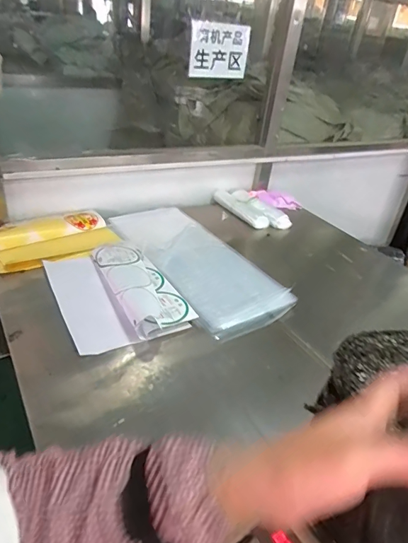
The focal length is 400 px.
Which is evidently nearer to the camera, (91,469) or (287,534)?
(91,469)

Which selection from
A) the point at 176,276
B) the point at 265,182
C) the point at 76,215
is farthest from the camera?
the point at 265,182

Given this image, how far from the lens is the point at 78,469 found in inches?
12.05

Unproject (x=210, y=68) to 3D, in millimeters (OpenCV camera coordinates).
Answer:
(28, -950, 1883)

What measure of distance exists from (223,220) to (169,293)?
0.748 meters

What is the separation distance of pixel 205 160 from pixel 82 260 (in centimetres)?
90.4

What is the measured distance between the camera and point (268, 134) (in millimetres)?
2181

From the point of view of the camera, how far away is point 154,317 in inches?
46.14

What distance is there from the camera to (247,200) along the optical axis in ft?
6.771

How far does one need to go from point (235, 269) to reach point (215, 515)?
1349 millimetres

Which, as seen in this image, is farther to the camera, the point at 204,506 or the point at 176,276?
the point at 176,276

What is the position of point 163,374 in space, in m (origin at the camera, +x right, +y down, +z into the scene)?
(-0.108, 0.278, 1.088)

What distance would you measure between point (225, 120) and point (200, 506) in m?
2.316

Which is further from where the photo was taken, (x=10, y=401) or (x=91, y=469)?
(x=10, y=401)

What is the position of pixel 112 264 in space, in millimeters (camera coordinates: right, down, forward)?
(-329, -27, 1447)

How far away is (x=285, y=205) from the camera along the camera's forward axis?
2219 millimetres

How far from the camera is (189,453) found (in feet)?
0.889

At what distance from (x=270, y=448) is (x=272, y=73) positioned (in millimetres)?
2138

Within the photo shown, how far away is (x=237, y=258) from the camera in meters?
1.663

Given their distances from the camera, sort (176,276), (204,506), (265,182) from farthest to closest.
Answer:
(265,182), (176,276), (204,506)

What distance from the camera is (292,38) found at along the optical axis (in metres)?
1.957

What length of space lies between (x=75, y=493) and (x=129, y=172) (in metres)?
1.693

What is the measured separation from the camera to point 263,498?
0.822 ft
